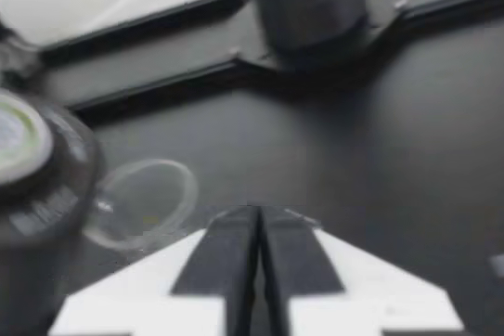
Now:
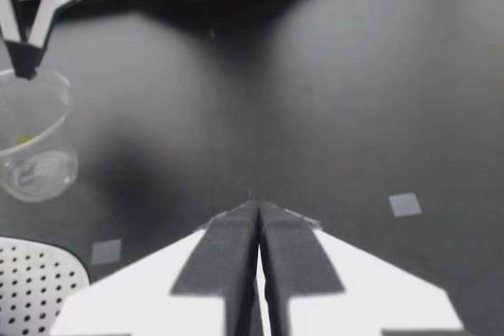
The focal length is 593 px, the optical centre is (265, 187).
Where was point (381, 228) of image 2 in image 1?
[492, 288]
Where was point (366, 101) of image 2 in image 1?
[465, 159]
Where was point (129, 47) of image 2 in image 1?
[237, 125]
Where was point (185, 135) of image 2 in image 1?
[295, 206]
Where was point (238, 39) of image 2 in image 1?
[335, 107]
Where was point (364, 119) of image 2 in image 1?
[465, 177]
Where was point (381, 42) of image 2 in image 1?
[475, 97]
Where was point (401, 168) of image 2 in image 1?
out of view
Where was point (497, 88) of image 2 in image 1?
out of view
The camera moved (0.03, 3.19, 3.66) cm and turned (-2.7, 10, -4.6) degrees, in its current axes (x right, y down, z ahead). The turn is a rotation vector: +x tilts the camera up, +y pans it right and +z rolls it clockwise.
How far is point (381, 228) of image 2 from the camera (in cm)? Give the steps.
In image 1: (492, 288)
Lens distortion: small
Corrected for the turn = (492, 288) rotated by (2.7, -10, 4.6) degrees = (372, 268)
Parallax in y = 268 - 228 = 40 px
Pixels from centre = 268 - 187 = 81 px
Depth = (focal length * move down - pixels from centre * move ahead) / parallax = (593 * 3.19 - 81 * 3.66) / 40 = (1891.67 - 296.46) / 40 = 1595.21 / 40 = 39.9 cm
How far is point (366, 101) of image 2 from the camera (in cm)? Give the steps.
In image 1: (465, 159)
Lens distortion: small
Corrected for the turn = (465, 159) rotated by (2.7, -10, 4.6) degrees = (358, 144)
Parallax in y = 144 - 101 = 43 px
Pixels from centre = 144 - 187 = -43 px
Depth = (focal length * move down - pixels from centre * move ahead) / parallax = (593 * 3.19 - (-43) * 3.66) / 43 = (1891.67 - (-157.38)) / 43 = 2049.05 / 43 = 47.7 cm
